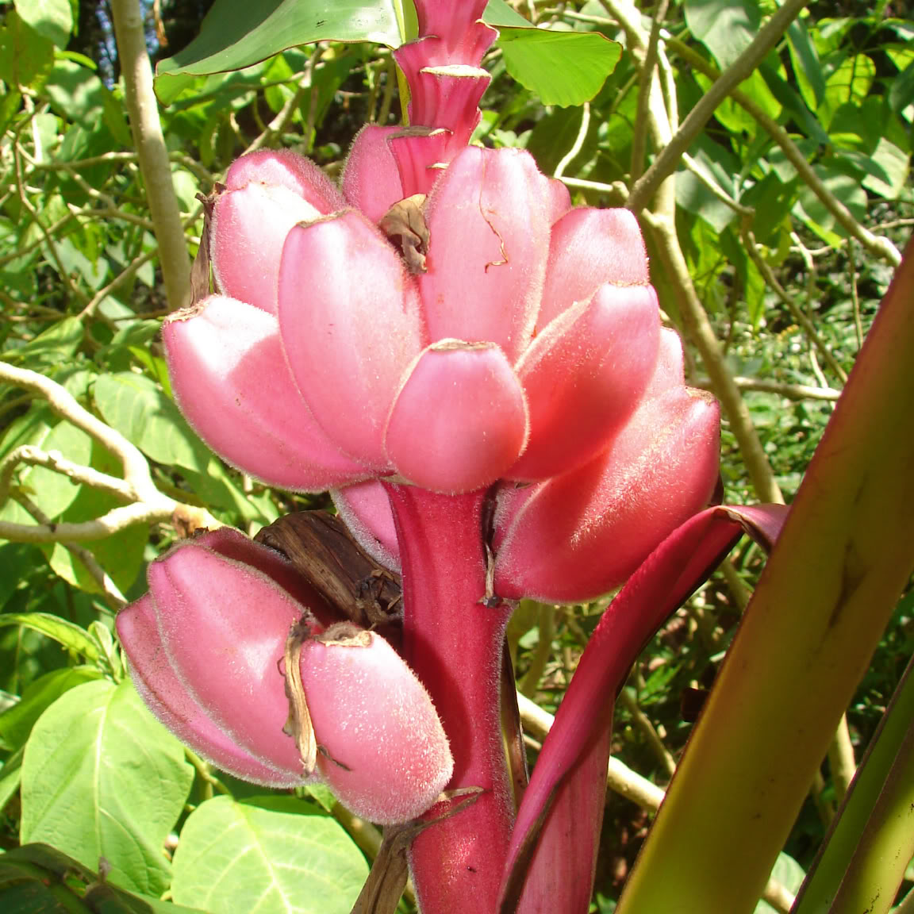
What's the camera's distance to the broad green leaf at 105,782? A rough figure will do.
Approx. 55 cm
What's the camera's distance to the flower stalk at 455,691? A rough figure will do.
Approx. 34 cm
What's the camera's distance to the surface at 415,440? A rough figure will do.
Approx. 31 cm
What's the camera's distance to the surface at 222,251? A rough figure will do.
Approx. 36 cm
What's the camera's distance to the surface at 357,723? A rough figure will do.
Approx. 31 cm
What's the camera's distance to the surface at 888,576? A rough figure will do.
Approx. 27 cm
